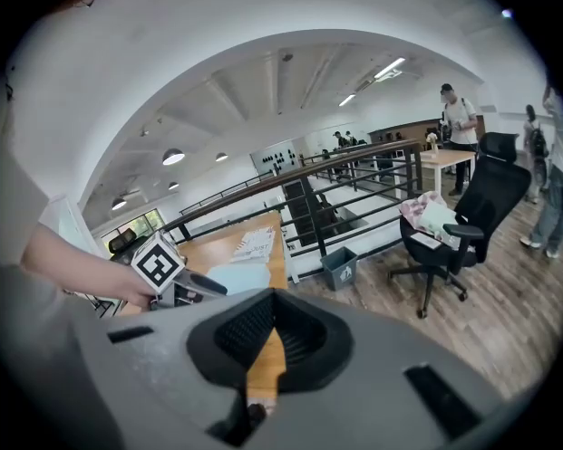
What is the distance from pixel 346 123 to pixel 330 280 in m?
7.433

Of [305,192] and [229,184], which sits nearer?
[305,192]

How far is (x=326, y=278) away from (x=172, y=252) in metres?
1.183

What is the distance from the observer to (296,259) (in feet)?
4.786

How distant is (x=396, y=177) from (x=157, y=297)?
8.321 ft

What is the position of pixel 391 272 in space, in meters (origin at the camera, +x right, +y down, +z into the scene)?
(0.905, 0.389, 0.931)

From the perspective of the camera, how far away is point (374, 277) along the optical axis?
1029 mm

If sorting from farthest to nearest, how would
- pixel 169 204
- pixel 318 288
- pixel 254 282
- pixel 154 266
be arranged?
pixel 169 204 > pixel 318 288 > pixel 254 282 > pixel 154 266

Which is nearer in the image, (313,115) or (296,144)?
(313,115)

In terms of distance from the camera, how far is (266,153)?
667.5 cm

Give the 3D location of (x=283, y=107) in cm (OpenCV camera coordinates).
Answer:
(12.1, -515.6, 488.2)

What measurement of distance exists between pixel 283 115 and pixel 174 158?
5213mm

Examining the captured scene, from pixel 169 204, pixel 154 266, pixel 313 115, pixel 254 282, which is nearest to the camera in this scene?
pixel 154 266

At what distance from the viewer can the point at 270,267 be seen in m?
0.493

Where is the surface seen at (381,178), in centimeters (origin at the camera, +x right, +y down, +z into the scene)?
(254.5, -116.7, 296.4)

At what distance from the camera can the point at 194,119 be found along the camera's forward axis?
329.8cm

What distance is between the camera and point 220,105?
10.795ft

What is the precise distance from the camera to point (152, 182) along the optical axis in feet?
13.373

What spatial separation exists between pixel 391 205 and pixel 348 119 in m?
6.643

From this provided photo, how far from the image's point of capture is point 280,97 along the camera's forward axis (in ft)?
12.949

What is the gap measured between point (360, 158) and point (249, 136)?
237.92 inches

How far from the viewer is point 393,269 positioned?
100.7 centimetres

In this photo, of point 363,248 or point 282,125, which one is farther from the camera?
point 282,125
